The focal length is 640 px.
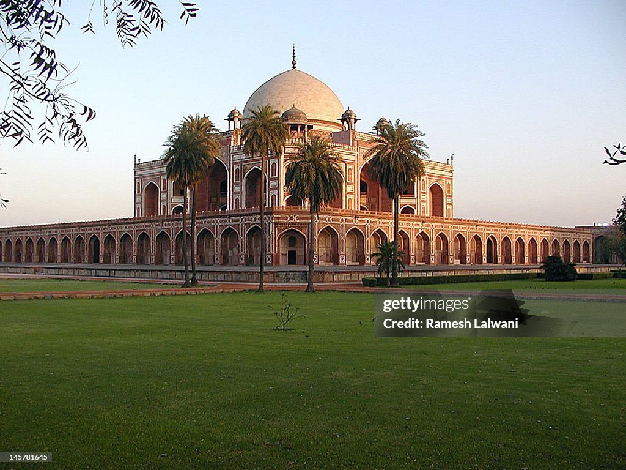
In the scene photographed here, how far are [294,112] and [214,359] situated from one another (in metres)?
49.3

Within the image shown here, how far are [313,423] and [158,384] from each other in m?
2.70

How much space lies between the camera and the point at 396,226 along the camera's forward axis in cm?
3541

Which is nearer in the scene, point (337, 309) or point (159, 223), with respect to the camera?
point (337, 309)

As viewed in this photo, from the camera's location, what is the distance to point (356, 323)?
15.9 m

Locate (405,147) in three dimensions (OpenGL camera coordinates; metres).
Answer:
(5.17, 4.93, -36.00)

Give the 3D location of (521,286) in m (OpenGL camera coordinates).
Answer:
(11.12, -2.76, -34.22)

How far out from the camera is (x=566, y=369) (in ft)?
30.6

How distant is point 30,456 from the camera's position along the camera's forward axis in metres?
5.53

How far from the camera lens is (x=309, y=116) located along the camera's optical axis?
63.5 metres

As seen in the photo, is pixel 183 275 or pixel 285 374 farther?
pixel 183 275

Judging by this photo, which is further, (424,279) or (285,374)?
(424,279)

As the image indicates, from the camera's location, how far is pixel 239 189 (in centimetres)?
5919

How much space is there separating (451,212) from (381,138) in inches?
1307

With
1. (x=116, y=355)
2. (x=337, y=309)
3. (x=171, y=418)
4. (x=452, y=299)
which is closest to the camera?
(x=171, y=418)

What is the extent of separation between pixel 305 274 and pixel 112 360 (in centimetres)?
2869

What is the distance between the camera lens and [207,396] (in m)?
7.74

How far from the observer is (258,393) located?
790cm

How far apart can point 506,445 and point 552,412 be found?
135 centimetres

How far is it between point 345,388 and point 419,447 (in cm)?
237

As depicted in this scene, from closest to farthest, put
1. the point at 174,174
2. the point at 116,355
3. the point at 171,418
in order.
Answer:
the point at 171,418, the point at 116,355, the point at 174,174

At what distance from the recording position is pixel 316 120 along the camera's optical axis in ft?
209

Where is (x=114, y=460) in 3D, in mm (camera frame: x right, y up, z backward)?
(-1725, -1953, -5555)
